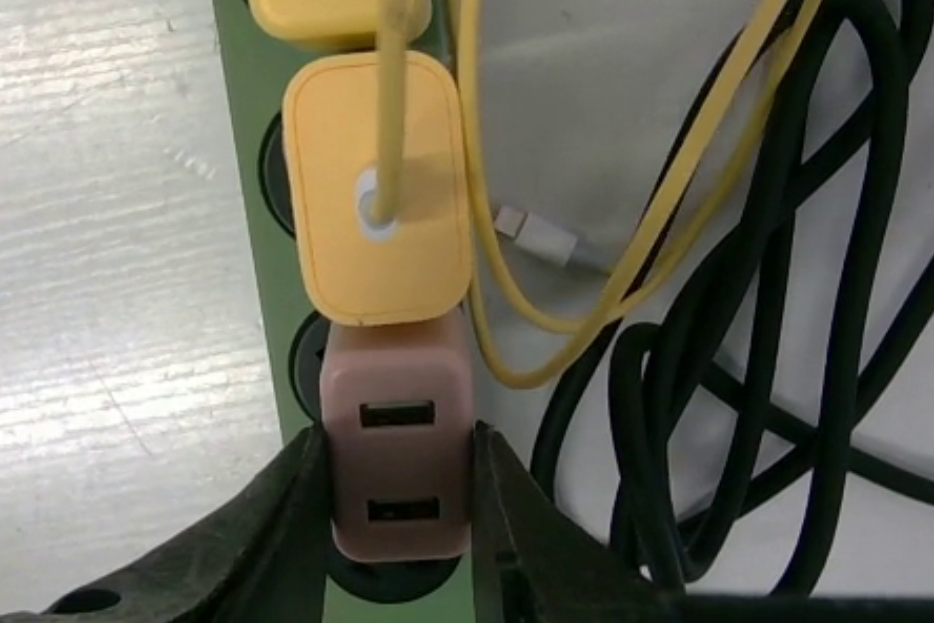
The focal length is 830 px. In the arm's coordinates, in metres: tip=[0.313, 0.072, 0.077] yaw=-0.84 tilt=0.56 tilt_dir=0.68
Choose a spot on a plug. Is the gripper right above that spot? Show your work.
Plug: pixel (398, 400)
Where the gripper would land: (402, 448)
Gap right in the picture ~ 0.000 m
Gap up in the picture ~ 0.012 m
Picture right, in the arm's axes = (cos(yaw), sin(yaw)) = (cos(-0.84), sin(-0.84)) = (0.667, -0.745)
Picture up, in the arm's axes = (-sin(yaw), cos(yaw)) = (0.745, 0.667)
Move = gap right * picture right + gap up * picture up = 0.000 * (0.667, -0.745) + 0.012 * (0.745, 0.667) = (0.009, 0.008) m
New position = tip + move = (0.313, 0.072) + (0.009, 0.008) = (0.322, 0.080) m
Distance to move = sqrt(0.009**2 + 0.008**2) = 0.012 m
Lined up (within 0.02 m)? 0.012 < 0.02, so yes
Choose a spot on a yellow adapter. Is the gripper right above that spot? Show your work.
Yellow adapter: pixel (394, 274)
Where the gripper would land: (402, 448)
Gap right in the picture ~ 0.000 m
Gap up in the picture ~ 0.034 m
Picture right, in the arm's axes = (cos(yaw), sin(yaw)) = (cos(-0.84), sin(-0.84)) = (0.667, -0.745)
Picture up, in the arm's axes = (-sin(yaw), cos(yaw)) = (0.745, 0.667)
Move = gap right * picture right + gap up * picture up = 0.000 * (0.667, -0.745) + 0.034 * (0.745, 0.667) = (0.025, 0.023) m
New position = tip + move = (0.313, 0.072) + (0.025, 0.023) = (0.338, 0.095) m
Distance to move = sqrt(0.025**2 + 0.023**2) = 0.034 m
Lined up (within 0.02 m)? 0.034 >= 0.02, so no
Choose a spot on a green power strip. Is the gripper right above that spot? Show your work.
Green power strip: pixel (375, 603)
Where the gripper would land: (402, 448)
Gap right in the picture ~ -0.008 m
Gap up in the picture ~ -0.063 m
Picture right, in the arm's axes = (cos(yaw), sin(yaw)) = (cos(-0.84), sin(-0.84)) = (0.667, -0.745)
Picture up, in the arm's axes = (-sin(yaw), cos(yaw)) = (0.745, 0.667)
Move = gap right * picture right + gap up * picture up = -0.008 * (0.667, -0.745) + (-0.063) * (0.745, 0.667) = (-0.052, -0.036) m
New position = tip + move = (0.313, 0.072) + (-0.052, -0.036) = (0.261, 0.036) m
Distance to move = sqrt((-0.052)**2 + (-0.036)**2) = 0.063 m
Lined up (within 0.02 m)? 0.063 >= 0.02, so no
